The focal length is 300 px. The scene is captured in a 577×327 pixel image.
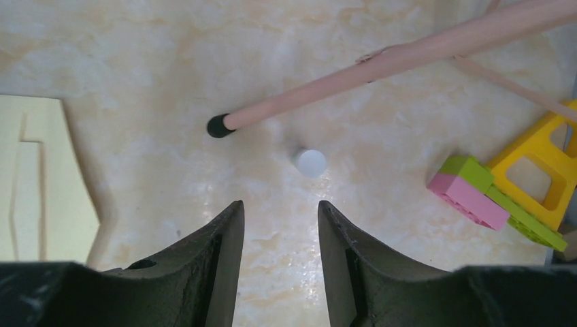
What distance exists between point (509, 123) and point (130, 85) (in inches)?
14.60

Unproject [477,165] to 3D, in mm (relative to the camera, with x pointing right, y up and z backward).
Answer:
(169, 0, -261)

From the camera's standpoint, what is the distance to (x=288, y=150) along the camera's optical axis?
11.07 inches

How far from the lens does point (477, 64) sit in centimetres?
28.8

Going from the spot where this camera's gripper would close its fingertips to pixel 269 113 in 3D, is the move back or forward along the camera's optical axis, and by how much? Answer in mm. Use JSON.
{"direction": "forward", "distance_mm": 70}

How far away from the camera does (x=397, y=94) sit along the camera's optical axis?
0.284 meters

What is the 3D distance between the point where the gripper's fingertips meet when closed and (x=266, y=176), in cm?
13.4

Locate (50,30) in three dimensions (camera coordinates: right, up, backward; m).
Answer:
(-0.213, 0.121, -0.260)

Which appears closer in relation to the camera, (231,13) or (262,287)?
(231,13)

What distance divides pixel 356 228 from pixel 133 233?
24.5 centimetres

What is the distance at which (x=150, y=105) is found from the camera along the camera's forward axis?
0.270m

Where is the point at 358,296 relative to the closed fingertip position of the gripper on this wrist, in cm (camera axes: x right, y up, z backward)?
(2.0, -1.0, 8.0)

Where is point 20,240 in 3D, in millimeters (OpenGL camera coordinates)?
(-249, -69, -270)

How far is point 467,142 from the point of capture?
0.293 metres

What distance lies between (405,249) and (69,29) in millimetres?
378

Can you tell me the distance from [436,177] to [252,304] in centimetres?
22.0

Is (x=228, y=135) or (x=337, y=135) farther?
(x=337, y=135)

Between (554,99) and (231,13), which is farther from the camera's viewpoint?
(554,99)

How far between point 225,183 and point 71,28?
19.5cm

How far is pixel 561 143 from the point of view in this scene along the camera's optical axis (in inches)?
11.65

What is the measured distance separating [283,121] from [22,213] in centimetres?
25.6

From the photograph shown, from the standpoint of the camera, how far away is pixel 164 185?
0.905ft

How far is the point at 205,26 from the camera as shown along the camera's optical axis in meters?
0.268

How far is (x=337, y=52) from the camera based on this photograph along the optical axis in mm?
278

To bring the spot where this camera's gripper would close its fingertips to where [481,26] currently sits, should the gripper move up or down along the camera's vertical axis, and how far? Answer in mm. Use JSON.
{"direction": "up", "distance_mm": 83}
